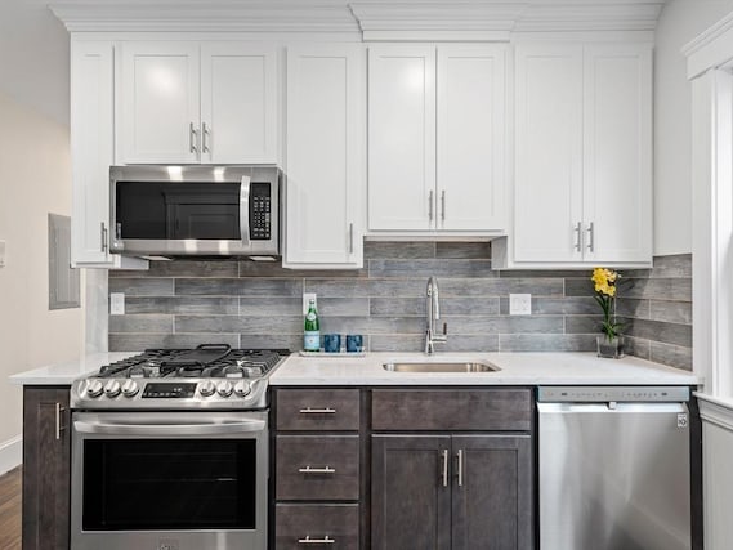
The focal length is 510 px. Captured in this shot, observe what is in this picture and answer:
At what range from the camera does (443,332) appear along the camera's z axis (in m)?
2.74

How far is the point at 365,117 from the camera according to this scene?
97.0 inches

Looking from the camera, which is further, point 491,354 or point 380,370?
point 491,354

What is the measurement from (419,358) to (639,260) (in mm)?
1159

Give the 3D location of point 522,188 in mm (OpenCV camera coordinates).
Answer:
(745, -412, 2456)

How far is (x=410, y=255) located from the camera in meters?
2.77

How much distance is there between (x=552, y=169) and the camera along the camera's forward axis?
246cm

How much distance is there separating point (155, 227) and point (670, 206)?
2335 millimetres

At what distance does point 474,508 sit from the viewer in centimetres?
208

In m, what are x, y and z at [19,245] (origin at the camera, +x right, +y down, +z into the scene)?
(-2.64, -0.23, 3.91)

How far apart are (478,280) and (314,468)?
4.30 feet

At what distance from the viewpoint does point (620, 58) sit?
2457 mm

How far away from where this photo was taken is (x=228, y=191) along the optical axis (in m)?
2.31

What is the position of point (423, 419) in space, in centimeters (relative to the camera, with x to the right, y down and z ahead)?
(23, 59, 210)

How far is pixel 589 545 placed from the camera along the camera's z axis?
2058 millimetres

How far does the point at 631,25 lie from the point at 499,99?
72 centimetres

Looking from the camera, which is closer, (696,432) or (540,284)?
(696,432)

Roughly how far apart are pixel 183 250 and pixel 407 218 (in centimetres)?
104

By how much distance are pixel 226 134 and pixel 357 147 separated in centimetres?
63

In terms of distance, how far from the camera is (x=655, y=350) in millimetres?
2453

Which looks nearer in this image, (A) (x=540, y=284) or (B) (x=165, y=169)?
(B) (x=165, y=169)
